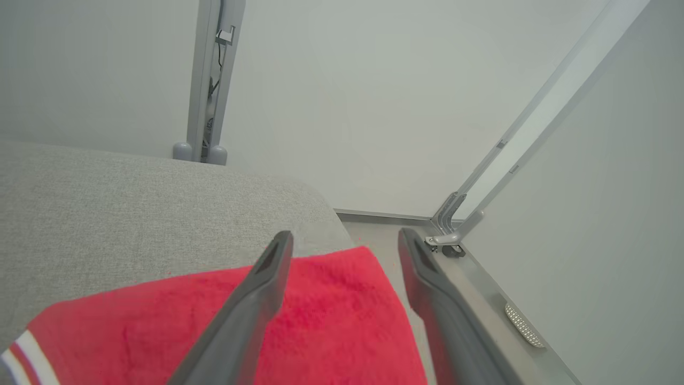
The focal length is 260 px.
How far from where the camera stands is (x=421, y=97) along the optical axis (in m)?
0.712

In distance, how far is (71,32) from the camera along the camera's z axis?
15.05 inches

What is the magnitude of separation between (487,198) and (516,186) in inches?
4.32

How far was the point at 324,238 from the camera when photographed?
34.3 cm

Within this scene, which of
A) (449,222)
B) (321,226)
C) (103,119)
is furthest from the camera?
(449,222)

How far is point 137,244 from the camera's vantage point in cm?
23.5

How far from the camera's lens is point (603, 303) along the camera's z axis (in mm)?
603

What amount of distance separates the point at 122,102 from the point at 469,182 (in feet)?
3.377

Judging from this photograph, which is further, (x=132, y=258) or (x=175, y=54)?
(x=175, y=54)

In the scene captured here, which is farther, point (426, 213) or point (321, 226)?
point (426, 213)

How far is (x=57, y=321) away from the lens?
133 millimetres

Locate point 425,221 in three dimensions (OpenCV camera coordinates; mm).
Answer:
(347, 123, 1071)

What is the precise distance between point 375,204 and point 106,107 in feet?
2.454

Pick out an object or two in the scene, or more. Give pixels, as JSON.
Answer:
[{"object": "floor", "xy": [385, 235]}]

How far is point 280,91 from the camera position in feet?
1.916

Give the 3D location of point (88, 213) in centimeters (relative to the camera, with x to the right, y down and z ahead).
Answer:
(-23.7, 2.0, 23.9)

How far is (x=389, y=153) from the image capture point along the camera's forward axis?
0.803 meters

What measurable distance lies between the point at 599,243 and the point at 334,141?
0.726 metres
